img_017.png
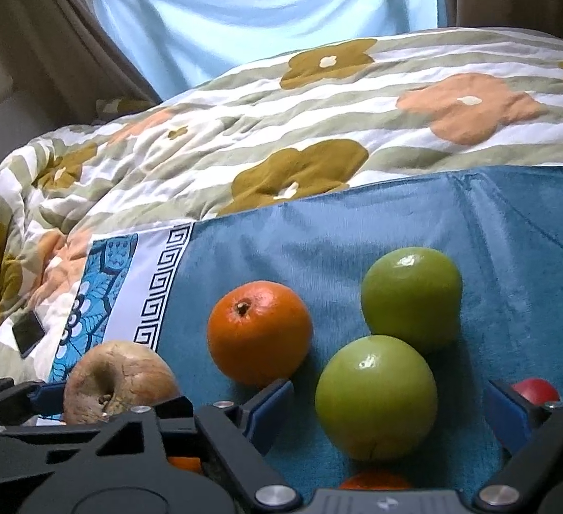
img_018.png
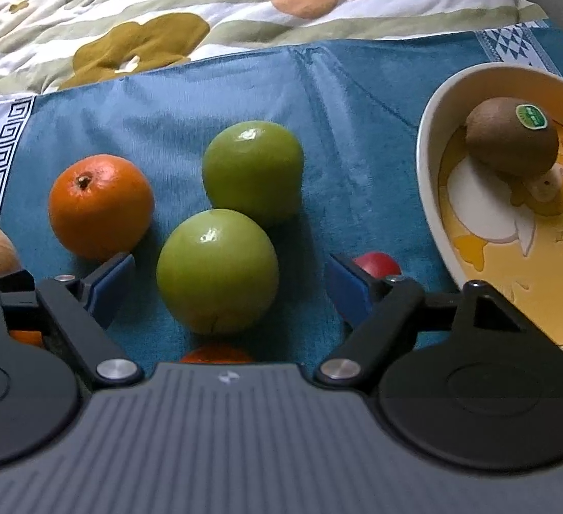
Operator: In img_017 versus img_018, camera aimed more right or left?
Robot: Left.
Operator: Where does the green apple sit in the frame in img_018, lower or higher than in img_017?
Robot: Higher.
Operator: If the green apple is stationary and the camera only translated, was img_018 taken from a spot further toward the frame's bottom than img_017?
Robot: Yes.
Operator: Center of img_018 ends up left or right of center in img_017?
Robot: Right.
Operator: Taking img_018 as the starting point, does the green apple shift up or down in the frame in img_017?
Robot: Down.
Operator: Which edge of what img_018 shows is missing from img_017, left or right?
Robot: Right.
